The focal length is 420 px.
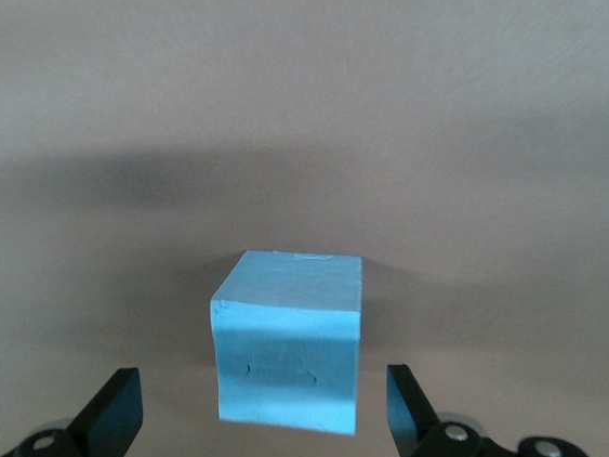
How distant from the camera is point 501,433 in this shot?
0.766ft

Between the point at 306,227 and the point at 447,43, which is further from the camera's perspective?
the point at 306,227

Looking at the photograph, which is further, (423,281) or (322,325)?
(423,281)

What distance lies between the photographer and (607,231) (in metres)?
0.196

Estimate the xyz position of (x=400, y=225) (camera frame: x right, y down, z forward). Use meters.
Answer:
(0.047, -0.001, 0.208)

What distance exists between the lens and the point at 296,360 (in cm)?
15.9

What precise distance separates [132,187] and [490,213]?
0.599ft

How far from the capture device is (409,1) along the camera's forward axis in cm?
18.0

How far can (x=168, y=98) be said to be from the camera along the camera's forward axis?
0.206m

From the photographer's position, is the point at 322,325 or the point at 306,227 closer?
the point at 322,325

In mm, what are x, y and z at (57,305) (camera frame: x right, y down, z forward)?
(-151, 47, 250)

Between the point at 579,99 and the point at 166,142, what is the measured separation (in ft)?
0.631

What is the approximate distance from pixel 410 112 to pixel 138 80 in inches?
5.25

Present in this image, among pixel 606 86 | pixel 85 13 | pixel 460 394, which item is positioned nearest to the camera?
pixel 606 86

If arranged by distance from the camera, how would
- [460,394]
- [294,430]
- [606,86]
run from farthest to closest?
1. [294,430]
2. [460,394]
3. [606,86]

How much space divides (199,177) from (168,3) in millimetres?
83

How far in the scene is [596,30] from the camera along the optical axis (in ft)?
0.570

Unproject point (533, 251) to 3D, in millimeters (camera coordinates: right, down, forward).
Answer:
(110, 11, 203)

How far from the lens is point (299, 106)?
0.199 meters

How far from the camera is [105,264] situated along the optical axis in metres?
0.237

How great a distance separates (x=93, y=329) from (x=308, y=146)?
17.3 cm

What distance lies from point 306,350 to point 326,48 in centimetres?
13.2

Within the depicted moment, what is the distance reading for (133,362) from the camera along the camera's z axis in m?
0.254
